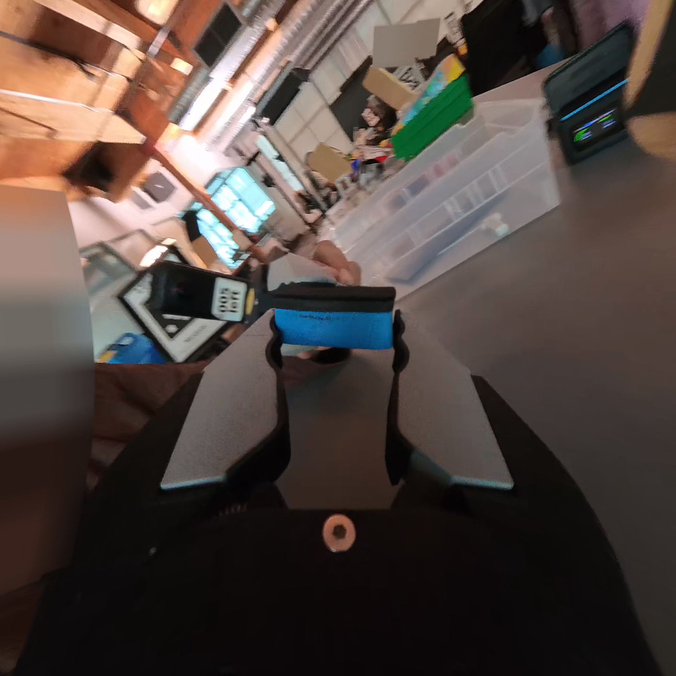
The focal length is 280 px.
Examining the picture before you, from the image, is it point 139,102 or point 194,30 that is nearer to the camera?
point 194,30

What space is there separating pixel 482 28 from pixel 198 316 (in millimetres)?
2197

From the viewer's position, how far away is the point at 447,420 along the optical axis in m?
0.08

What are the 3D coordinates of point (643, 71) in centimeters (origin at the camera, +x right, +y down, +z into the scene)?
(16.7, -14.6, 15.5)

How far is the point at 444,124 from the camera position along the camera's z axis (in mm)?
1003

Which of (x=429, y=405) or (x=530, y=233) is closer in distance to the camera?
(x=429, y=405)

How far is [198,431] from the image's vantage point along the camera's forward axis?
0.07m

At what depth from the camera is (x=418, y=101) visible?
3.184 ft

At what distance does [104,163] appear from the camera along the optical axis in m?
4.55

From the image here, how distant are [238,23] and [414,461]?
16.132 feet

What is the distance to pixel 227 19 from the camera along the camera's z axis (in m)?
3.20

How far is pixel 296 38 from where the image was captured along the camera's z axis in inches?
192.80

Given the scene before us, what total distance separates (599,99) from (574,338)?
281 mm

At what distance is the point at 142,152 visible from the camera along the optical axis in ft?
14.73

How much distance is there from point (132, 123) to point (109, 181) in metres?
1.01

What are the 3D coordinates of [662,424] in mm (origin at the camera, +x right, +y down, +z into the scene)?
(157, 42, 138)

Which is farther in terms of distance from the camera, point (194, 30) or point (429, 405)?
point (194, 30)

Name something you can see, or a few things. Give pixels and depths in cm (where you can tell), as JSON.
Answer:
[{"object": "green box", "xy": [431, 113], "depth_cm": 98.1}, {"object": "grey table", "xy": [548, 329], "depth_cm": 21.3}, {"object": "screen", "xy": [589, 124], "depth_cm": 30.3}, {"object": "block", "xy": [332, 327], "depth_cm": 11.2}, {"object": "clear plastic bin", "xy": [457, 205]}]
